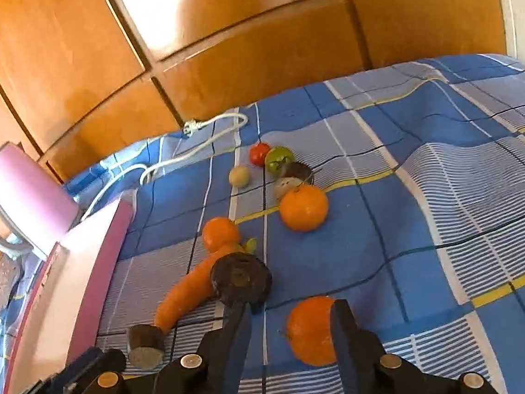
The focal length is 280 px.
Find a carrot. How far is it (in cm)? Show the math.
Position in the image: (195, 287)
Edges: (187, 273), (208, 297)
Apparent span = √((208 - 187)² + (297 - 273)²) = 32 px
Actual span ≈ 2.5 cm
Depth = focal length · actual span / apparent span = 280 · 2.5 / 32 = 21.9 cm
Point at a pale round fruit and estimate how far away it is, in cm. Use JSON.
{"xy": [238, 174], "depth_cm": 31.4}
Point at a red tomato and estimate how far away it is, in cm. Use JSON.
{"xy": [259, 151], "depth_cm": 33.0}
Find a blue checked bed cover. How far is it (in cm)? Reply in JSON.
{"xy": [492, 232], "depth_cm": 16.8}
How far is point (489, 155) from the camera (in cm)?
22.2
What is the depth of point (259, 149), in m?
0.33
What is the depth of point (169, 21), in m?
0.37
